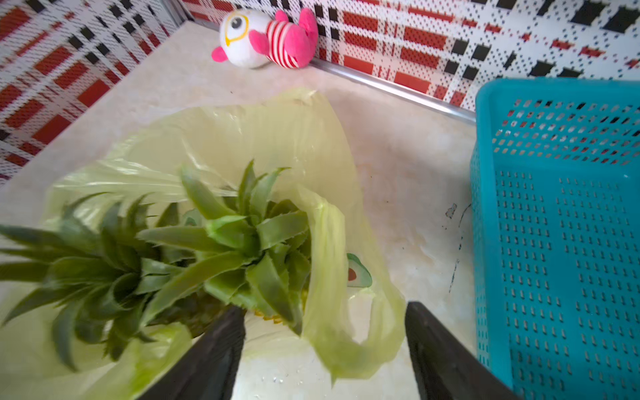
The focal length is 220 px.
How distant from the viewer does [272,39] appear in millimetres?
406

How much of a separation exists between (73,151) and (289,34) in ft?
1.598

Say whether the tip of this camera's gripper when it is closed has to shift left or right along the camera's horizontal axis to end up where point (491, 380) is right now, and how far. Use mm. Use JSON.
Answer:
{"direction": "right", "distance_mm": 44}

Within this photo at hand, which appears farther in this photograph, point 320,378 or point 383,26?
point 383,26

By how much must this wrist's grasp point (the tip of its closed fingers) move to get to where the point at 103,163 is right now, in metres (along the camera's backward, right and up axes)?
(-0.060, -0.153, 0.073)

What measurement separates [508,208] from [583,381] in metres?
0.180

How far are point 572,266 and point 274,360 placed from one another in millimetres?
375

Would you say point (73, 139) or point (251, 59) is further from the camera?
point (73, 139)

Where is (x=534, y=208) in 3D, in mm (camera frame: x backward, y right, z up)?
(-300, 285, -15)

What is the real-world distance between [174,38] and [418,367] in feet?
2.509

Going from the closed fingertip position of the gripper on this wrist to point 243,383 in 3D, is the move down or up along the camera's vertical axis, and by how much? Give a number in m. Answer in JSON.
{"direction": "down", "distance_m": 0.157}

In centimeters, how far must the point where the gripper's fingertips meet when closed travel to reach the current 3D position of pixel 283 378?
23.0

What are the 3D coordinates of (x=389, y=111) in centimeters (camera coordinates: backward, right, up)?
(-39.6, 11.8, 14.1)

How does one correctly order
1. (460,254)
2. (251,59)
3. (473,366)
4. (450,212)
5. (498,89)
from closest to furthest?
(473,366) → (498,89) → (460,254) → (450,212) → (251,59)

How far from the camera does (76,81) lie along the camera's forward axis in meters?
0.516

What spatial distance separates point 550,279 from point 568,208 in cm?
9.7

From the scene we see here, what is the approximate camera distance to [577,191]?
0.301 metres

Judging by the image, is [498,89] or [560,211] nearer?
[498,89]

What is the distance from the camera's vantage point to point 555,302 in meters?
0.257

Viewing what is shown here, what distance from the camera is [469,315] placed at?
0.873ft

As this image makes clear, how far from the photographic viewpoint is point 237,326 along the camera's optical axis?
3.64 inches

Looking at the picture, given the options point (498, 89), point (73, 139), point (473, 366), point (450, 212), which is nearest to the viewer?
point (473, 366)

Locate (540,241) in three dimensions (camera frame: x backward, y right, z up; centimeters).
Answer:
(-28.4, 27.8, -5.3)

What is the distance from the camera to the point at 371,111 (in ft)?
1.314

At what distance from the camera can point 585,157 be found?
30.2cm

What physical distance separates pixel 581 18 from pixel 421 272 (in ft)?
1.073

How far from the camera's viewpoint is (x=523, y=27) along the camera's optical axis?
287mm
